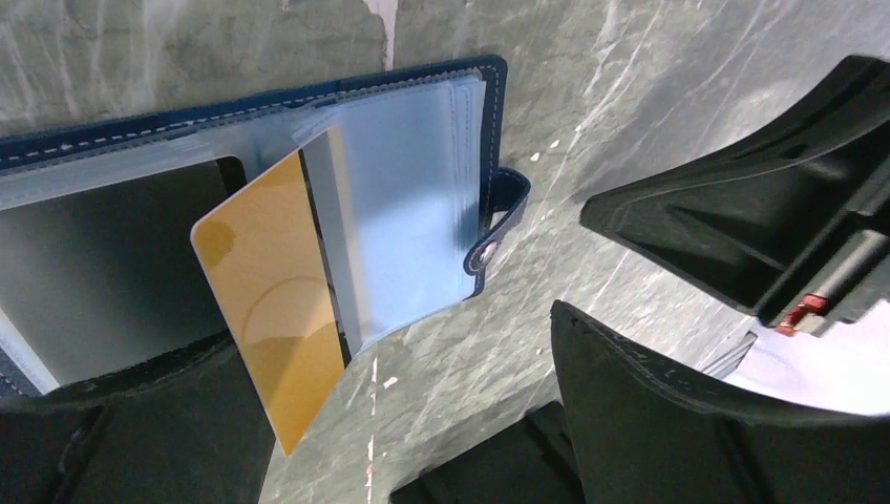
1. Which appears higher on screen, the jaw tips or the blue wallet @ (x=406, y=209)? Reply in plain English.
In the shot, the blue wallet @ (x=406, y=209) appears higher than the jaw tips.
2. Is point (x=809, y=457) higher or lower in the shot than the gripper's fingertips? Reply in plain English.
In the shot, point (x=809, y=457) appears lower than the gripper's fingertips.
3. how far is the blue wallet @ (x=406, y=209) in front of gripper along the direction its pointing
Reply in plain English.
Projected onto the approach axis, the distance from the fingertips to the blue wallet @ (x=406, y=209) comes to 0.029 meters.
